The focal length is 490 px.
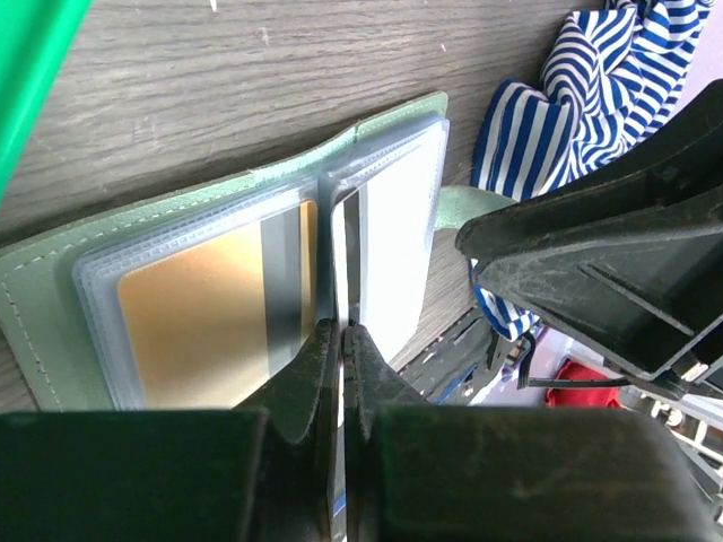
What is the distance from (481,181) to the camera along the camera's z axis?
238 mm

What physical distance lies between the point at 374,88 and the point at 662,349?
0.460ft

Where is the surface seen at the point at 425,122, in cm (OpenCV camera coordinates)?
(2.2, -5.1, 16.9)

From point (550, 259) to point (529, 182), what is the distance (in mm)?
76

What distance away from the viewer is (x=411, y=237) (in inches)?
7.25

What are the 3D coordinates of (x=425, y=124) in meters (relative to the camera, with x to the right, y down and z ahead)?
(0.022, -0.050, 0.168)

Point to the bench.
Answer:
(241,67)

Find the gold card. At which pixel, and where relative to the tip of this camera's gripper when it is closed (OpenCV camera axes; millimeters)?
[196,329], offset (-34, -4, -29)

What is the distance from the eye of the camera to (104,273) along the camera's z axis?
9.7 cm

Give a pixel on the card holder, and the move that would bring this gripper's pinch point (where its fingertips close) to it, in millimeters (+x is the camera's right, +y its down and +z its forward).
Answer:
(20,294), offset (-57, -14, -60)

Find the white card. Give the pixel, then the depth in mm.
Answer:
[393,243], 175 mm

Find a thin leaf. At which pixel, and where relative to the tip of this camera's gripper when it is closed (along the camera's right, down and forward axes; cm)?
[343, 253], offset (0.2, -2.4, -0.1)

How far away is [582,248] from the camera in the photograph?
16.7 centimetres

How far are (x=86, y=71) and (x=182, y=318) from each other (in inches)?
2.22

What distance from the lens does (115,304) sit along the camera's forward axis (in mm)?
101

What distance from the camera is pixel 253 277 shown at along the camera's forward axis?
5.08 inches

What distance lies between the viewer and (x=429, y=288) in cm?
24.8

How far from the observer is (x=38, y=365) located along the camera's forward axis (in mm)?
96

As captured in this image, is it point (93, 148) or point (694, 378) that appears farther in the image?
point (694, 378)

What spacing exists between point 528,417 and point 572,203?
6.79 inches

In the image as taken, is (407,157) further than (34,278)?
Yes
